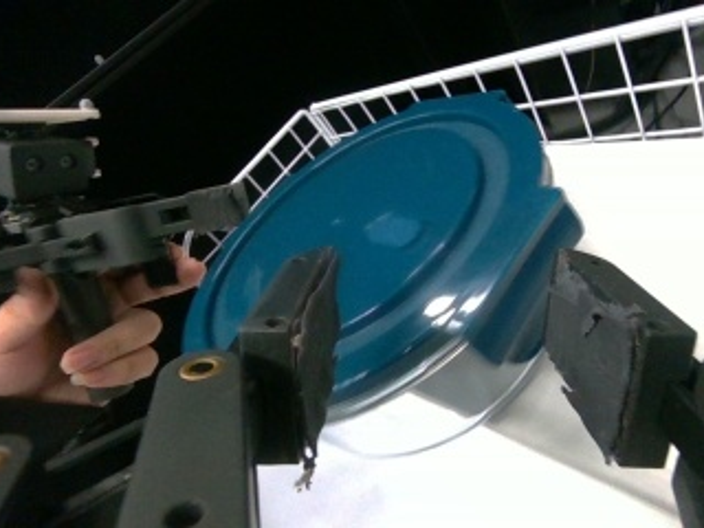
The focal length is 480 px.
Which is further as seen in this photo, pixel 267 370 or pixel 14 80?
pixel 14 80

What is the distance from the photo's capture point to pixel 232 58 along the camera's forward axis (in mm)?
1166

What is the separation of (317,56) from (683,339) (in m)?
1.34

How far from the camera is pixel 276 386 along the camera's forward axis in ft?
0.27

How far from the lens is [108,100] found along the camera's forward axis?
1046 millimetres

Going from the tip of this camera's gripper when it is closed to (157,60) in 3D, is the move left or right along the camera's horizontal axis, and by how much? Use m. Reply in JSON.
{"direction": "left", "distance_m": 0.441}

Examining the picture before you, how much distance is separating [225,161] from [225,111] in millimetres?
120

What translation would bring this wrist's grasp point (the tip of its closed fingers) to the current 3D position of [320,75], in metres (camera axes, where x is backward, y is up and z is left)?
(-1.183, 0.512, 0.101)

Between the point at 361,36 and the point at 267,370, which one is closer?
the point at 267,370

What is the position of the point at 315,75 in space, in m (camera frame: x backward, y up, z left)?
(-1.286, 0.502, 0.093)

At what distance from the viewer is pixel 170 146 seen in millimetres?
1117

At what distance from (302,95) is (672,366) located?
4.267ft

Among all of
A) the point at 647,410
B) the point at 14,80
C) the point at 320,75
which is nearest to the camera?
the point at 647,410

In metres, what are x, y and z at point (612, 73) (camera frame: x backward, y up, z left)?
(-1.432, 0.602, -0.823)

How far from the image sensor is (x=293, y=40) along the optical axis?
124.1 centimetres

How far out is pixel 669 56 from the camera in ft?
4.93

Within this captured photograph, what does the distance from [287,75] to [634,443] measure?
4.246 feet

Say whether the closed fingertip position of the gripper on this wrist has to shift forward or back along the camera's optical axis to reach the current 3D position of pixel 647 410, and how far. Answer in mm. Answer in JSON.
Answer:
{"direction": "back", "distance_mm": 37}

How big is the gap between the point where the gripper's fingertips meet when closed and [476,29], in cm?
154.8

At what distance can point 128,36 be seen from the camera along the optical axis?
1059mm

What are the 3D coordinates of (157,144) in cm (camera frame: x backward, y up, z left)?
(-110.3, 26.7, 42.9)

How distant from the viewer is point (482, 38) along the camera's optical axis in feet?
4.72

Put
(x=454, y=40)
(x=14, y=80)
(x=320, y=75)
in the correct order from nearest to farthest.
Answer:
1. (x=14, y=80)
2. (x=320, y=75)
3. (x=454, y=40)

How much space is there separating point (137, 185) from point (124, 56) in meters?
0.27

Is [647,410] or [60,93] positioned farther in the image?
[60,93]

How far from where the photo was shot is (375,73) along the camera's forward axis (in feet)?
4.53
